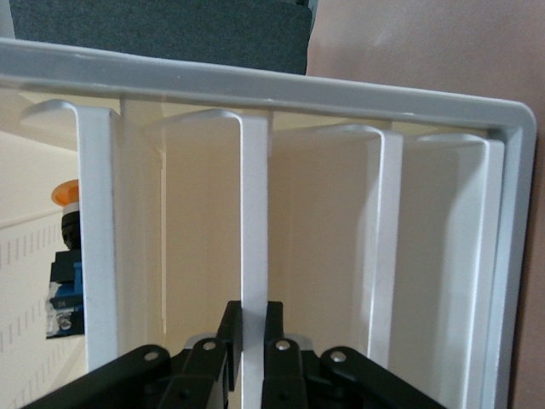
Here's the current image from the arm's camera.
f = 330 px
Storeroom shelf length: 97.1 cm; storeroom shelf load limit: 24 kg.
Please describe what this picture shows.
A black gripper is holding one of the dividers in a white plastic container, with a small part that has an orange top lying at the left.
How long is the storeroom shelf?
The storeroom shelf is 97.1 cm long.
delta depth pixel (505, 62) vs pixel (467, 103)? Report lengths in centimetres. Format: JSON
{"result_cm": 3.7}
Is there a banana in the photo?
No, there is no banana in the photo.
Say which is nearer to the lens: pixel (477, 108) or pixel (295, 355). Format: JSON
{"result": "pixel (295, 355)"}
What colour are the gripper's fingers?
Black.
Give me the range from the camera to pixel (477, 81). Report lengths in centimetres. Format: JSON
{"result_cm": 22.1}
